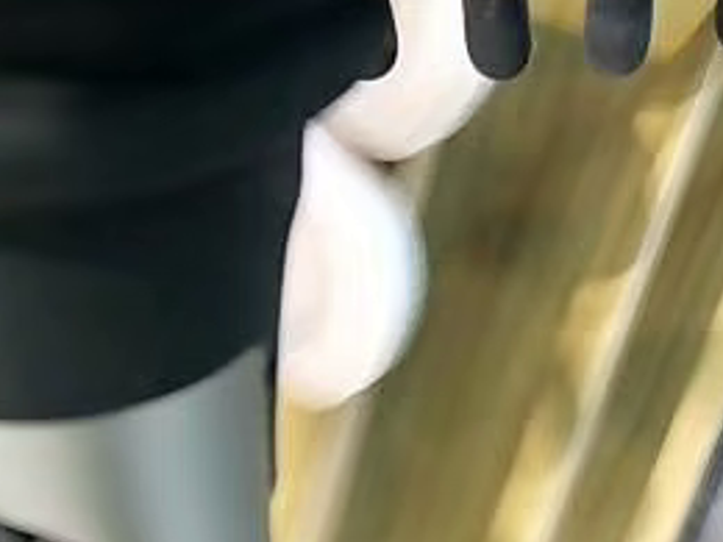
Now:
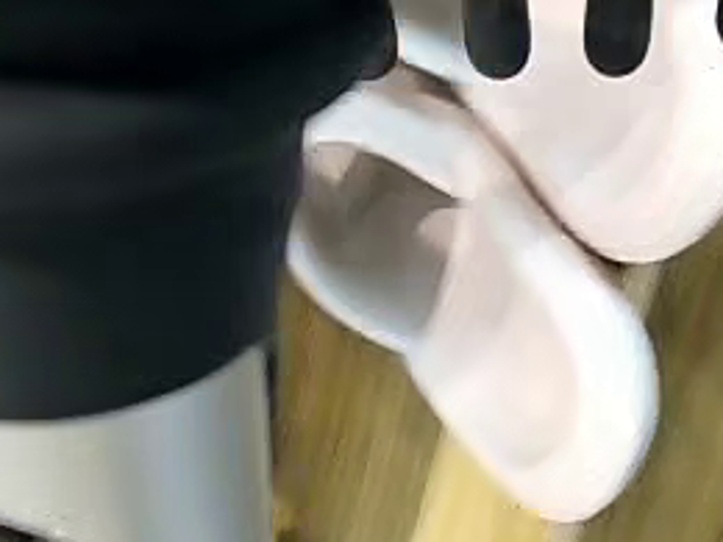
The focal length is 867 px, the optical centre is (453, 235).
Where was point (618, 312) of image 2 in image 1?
[387, 208]
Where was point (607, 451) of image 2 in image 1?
[368, 333]
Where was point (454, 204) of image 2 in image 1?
hidden
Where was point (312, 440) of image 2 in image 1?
hidden
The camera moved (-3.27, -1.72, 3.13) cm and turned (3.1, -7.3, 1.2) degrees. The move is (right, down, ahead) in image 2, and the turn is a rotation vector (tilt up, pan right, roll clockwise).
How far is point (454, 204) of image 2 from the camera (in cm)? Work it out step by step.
In image 1: hidden, so can't triangulate
Depth by eye ≈ 32.2 cm
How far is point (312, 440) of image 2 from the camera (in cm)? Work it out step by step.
In image 1: hidden, so can't triangulate
Depth by eye ≈ 45.0 cm
